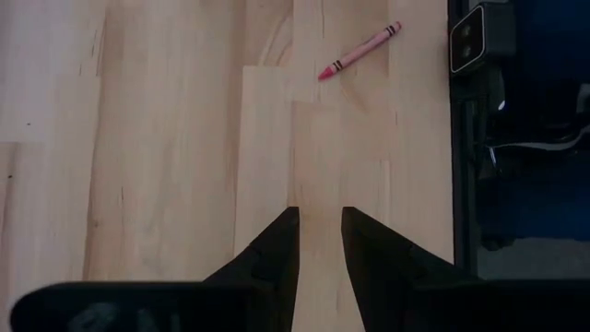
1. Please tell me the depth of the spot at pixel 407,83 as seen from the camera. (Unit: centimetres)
It's about 28.2 centimetres away.
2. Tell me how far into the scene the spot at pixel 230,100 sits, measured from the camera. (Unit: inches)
11.1 inches.
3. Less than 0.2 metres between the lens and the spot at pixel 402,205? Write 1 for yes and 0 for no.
0
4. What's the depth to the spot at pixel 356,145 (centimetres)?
Around 27.7 centimetres.
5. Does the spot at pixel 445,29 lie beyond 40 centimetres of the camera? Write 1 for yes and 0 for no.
0
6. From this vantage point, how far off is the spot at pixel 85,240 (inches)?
The spot at pixel 85,240 sits about 10.7 inches away.
